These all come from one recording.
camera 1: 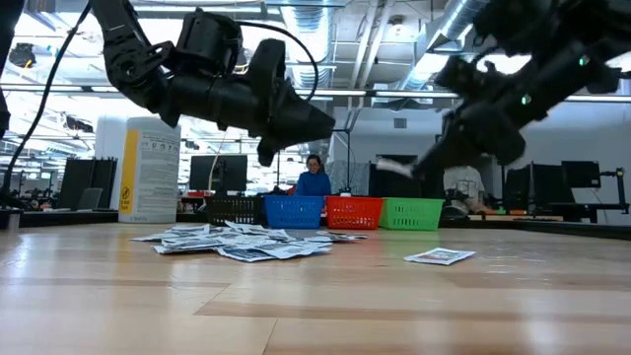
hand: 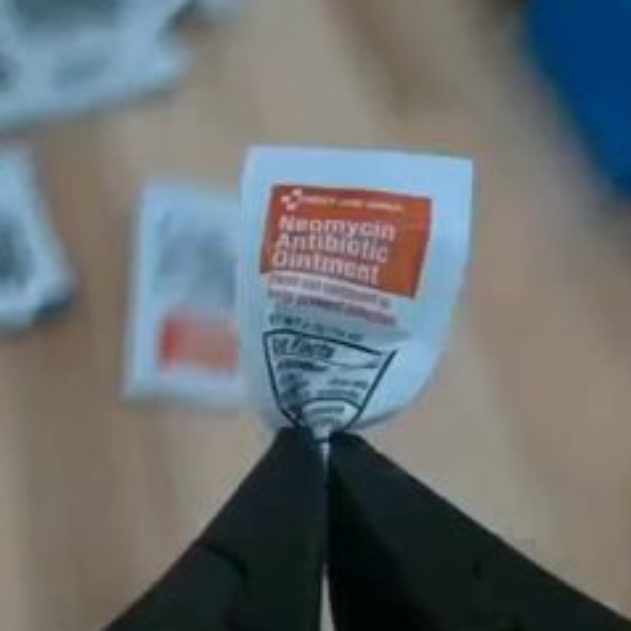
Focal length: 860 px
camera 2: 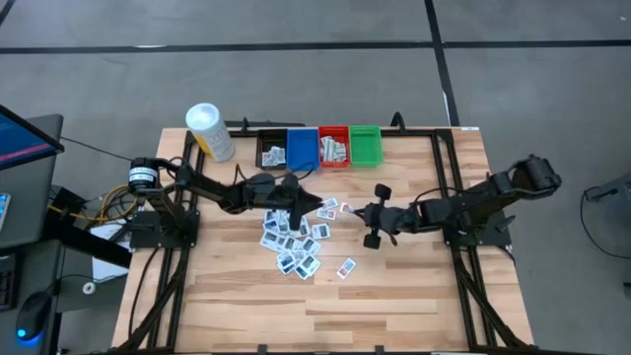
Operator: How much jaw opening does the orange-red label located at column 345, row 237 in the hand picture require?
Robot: About 12 millimetres across.
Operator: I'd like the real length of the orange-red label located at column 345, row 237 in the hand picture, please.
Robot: Around 20 millimetres, longest side.
